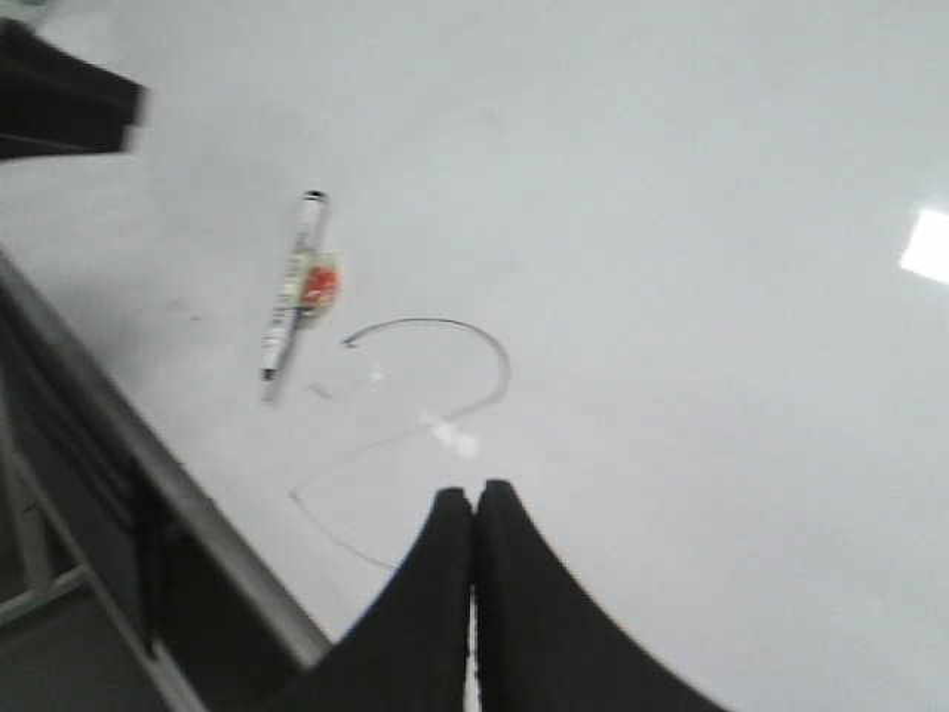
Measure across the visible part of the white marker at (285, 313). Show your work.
True size ≈ 13.3 cm
Opposite edges: (268, 379), (318, 193)
Apparent size = sqrt((318 - 268)^2 + (379 - 193)^2) = 193 px
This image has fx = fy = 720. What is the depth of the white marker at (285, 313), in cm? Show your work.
Depth = focal length * true size / apparent size = 720 * 13.3 / 193 = 49.6 cm
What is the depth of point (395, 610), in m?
0.08
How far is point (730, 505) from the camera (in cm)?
34.2
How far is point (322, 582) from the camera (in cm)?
41.6
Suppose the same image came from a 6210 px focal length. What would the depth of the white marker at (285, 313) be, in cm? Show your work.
Depth = focal length * true size / apparent size = 6210 * 13.3 / 193 = 427.9 cm
